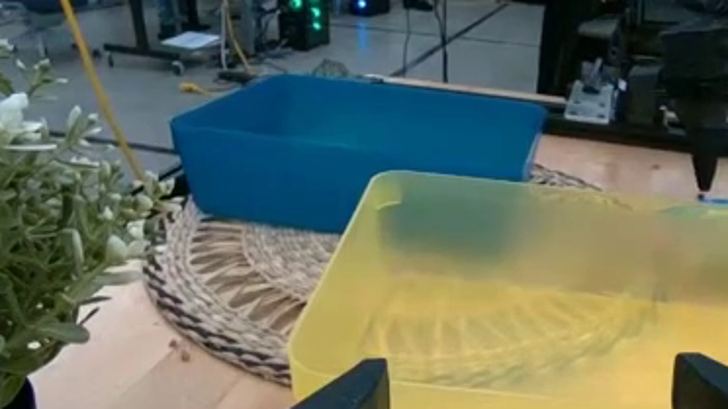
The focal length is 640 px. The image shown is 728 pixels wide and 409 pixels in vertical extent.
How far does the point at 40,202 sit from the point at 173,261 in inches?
11.21

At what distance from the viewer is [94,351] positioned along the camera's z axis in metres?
0.36

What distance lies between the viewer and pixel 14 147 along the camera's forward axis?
13.7 cm

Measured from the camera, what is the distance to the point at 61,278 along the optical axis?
0.16 m

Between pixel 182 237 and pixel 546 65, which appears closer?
pixel 182 237

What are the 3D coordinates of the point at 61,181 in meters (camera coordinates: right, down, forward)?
(-0.076, -0.005, 0.178)

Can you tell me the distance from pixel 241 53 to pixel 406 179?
4.48 meters

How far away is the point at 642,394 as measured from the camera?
0.31m

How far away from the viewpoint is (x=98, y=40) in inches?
196.17

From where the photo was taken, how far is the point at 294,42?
489.6 cm

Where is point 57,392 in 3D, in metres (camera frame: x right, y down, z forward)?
(-0.149, 0.094, 0.332)

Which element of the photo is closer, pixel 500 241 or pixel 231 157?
pixel 500 241

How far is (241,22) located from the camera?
479.4cm

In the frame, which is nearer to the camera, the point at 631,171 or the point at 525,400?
the point at 525,400

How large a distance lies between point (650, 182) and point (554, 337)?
0.31 m

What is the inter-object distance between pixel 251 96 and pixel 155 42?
14.995 feet

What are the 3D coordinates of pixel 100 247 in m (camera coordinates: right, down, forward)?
(-0.061, 0.011, 0.162)

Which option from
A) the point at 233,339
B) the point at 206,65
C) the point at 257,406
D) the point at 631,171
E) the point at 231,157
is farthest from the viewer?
the point at 206,65

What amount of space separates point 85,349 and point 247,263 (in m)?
0.11

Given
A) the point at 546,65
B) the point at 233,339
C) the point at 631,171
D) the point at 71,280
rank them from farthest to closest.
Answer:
1. the point at 546,65
2. the point at 631,171
3. the point at 233,339
4. the point at 71,280

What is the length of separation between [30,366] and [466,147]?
45.9cm

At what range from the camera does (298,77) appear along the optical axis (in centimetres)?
62.3

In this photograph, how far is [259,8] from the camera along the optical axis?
4845 mm
